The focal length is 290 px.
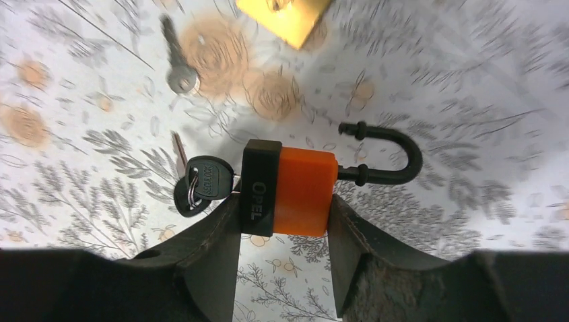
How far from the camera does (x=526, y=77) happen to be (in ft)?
0.50

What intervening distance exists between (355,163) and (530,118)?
97mm

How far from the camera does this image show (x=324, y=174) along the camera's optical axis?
126 millimetres

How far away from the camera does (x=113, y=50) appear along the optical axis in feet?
0.57

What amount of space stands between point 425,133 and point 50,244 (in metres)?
0.29

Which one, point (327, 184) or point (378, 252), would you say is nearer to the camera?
point (378, 252)

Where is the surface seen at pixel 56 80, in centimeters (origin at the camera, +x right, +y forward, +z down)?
(-14.4, 18.4, -5.1)

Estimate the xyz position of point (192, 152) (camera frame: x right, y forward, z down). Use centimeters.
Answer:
(-5.9, 18.8, -0.5)

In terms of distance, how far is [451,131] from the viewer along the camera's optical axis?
0.17 m

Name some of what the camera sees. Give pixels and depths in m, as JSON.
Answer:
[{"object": "orange padlock", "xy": [295, 192], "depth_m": 0.129}, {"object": "black-headed key", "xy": [204, 180], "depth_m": 0.139}, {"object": "silver key", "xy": [177, 74], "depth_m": 0.173}]

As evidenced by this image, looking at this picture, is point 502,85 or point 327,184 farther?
point 502,85

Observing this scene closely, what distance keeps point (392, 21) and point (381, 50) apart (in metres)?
0.01

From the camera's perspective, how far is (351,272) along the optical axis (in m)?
0.09

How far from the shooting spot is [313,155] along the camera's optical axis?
13.0 centimetres

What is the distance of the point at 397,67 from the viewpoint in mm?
157

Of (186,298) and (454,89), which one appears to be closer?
(186,298)

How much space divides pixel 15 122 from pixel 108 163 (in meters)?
0.07

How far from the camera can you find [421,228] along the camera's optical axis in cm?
18.7
